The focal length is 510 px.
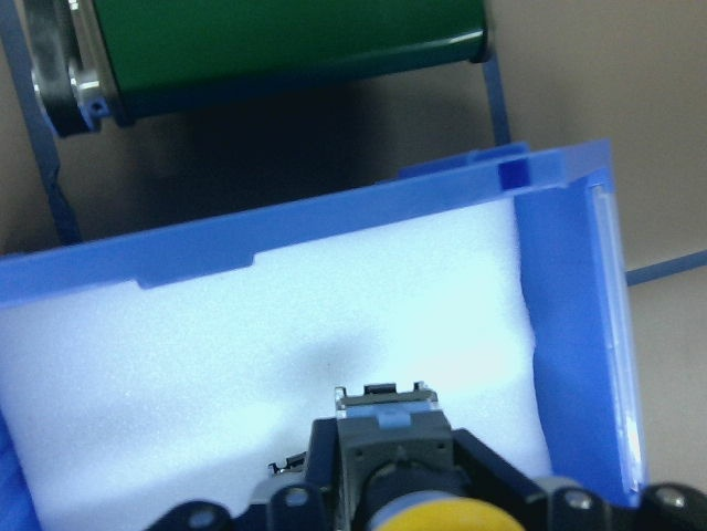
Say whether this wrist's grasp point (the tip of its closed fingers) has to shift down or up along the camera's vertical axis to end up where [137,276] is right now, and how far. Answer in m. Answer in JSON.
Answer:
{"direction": "up", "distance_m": 0.055}

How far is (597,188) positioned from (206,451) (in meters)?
0.22

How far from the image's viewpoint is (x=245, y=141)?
0.871ft

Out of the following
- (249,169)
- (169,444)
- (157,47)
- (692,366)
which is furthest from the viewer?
(692,366)

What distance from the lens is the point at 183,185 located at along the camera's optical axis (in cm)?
26.1

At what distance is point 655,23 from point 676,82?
0.125 feet

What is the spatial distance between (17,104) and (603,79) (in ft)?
1.04

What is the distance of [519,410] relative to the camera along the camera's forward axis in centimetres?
28.7

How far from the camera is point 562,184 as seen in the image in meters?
0.15

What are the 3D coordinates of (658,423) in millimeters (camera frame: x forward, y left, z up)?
(343, -203, -105)

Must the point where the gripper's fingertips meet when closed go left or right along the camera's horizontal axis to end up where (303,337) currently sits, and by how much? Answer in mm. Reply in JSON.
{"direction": "left", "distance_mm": 38}

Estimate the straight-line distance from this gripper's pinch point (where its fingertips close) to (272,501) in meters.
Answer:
0.06

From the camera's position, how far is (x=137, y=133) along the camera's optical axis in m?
0.25

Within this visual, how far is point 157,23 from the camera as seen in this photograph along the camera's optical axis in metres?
0.19

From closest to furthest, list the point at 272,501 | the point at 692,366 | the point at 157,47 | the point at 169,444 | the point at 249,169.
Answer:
the point at 272,501 → the point at 157,47 → the point at 169,444 → the point at 249,169 → the point at 692,366

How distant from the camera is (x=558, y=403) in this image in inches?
10.98

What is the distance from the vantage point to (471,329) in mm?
275

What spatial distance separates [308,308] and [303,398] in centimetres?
4.6

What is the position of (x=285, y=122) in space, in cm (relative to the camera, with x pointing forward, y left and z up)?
(26.9, 3.7, 7.5)

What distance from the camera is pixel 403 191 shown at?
14.4 centimetres

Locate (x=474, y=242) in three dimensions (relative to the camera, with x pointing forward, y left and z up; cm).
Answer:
(27.0, -6.2, 1.2)

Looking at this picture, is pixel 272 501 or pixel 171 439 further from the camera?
pixel 171 439

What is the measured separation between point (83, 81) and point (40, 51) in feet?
0.06

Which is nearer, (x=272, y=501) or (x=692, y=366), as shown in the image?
(x=272, y=501)

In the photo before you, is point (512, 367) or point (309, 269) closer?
point (309, 269)

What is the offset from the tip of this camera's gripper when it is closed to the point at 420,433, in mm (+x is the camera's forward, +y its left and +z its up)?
(-16, -6, 11)

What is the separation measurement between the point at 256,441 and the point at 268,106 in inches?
6.71
